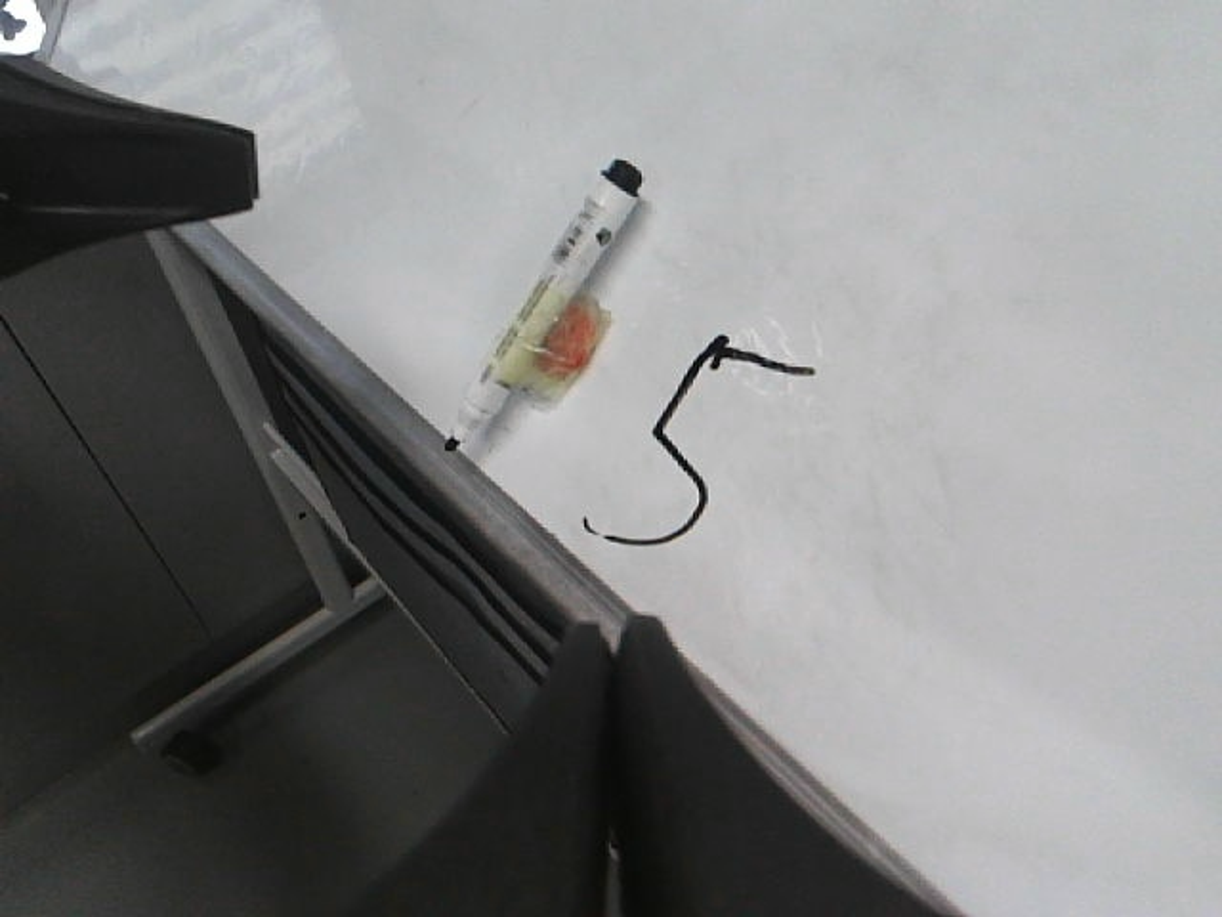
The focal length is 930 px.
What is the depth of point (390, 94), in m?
0.444
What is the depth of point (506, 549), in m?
0.369
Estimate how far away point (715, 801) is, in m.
0.074
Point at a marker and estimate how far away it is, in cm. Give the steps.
Location: (506, 373)
Edges: (471, 433), (634, 167)
Size in the image = √((634 - 471)² + (433 - 167)²) = 312 px
Physical size ≈ 11.8 cm
Distance = focal length × physical size / size in the image = 930 × 11.8 / 312 = 35.2 cm
